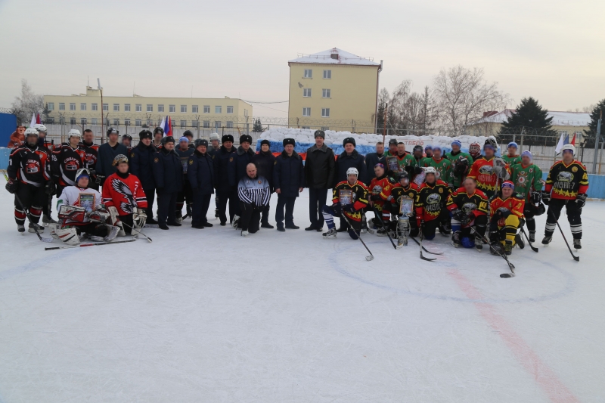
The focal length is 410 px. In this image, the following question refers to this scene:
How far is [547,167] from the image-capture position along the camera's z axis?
22.3 meters

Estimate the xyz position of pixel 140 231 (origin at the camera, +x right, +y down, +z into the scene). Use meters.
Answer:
(-2.65, 0.49, 6.71)

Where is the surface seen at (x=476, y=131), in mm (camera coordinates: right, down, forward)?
(13523, -5398, 31891)

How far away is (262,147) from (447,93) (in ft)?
107

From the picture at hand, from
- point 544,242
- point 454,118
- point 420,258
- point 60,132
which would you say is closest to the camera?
point 420,258

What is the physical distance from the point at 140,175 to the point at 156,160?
411mm

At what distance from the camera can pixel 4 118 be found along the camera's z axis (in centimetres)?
2250

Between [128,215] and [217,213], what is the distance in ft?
6.89

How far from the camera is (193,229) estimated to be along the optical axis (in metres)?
7.26

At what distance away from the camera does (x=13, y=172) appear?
244 inches

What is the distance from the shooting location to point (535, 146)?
22891 millimetres

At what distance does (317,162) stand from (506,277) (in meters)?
3.66

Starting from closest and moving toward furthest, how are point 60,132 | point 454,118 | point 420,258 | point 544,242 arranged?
point 420,258 → point 544,242 → point 60,132 → point 454,118

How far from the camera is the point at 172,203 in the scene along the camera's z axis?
744 centimetres

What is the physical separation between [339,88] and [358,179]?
3194cm

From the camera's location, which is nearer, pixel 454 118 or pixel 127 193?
pixel 127 193

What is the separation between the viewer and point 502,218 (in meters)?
5.93

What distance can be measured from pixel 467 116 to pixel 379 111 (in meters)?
10.5

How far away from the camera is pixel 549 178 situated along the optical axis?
6570 millimetres

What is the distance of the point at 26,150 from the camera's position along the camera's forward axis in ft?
20.7

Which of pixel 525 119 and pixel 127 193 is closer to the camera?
pixel 127 193

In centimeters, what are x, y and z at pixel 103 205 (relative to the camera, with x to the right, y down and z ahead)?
(-296, 6, 610)

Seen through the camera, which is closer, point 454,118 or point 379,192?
point 379,192
